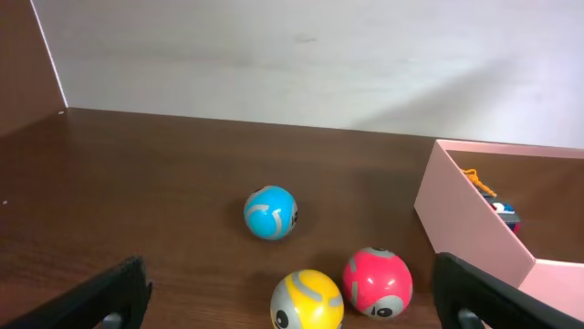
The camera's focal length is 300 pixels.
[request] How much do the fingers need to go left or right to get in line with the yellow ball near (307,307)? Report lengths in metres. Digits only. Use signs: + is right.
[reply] 0.011
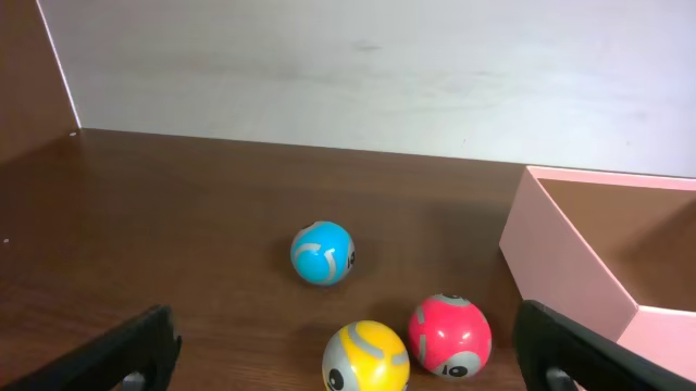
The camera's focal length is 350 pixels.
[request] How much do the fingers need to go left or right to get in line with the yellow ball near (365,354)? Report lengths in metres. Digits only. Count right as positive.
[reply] 0.012
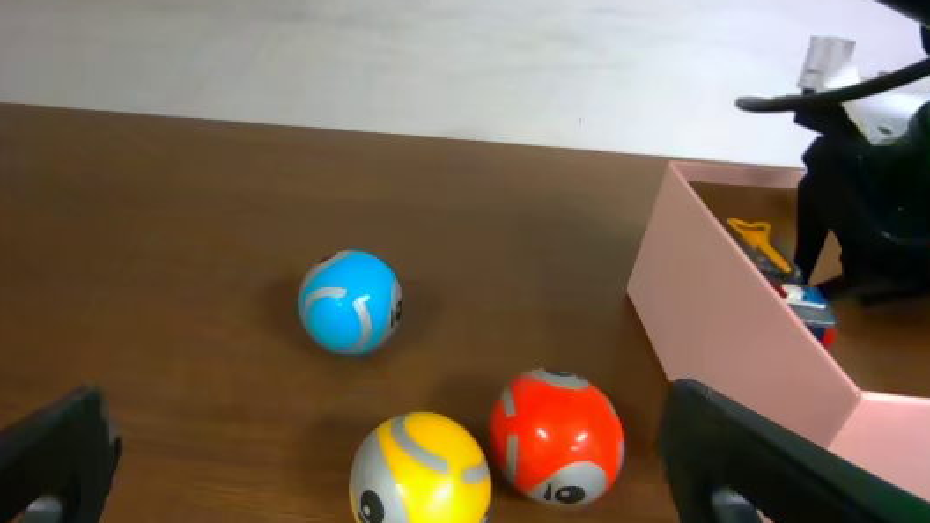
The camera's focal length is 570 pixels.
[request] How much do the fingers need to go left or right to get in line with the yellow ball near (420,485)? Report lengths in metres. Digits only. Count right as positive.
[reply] 0.011
